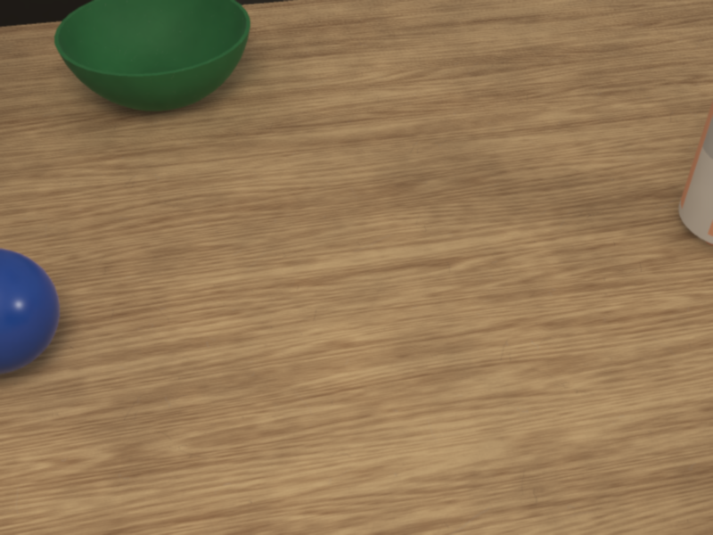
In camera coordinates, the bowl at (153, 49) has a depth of 0.705 meters.
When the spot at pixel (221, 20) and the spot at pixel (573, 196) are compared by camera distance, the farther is the spot at pixel (221, 20).
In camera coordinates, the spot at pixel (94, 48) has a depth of 0.678 meters.
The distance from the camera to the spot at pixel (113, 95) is 0.614 meters.
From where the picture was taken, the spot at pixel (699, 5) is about 0.789 meters away.
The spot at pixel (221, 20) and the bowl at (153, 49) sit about 0.064 meters from each other.
